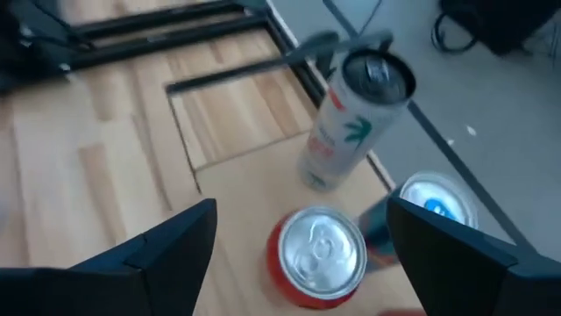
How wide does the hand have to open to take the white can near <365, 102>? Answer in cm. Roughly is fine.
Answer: 5 cm
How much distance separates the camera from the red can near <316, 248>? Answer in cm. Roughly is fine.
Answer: 17 cm
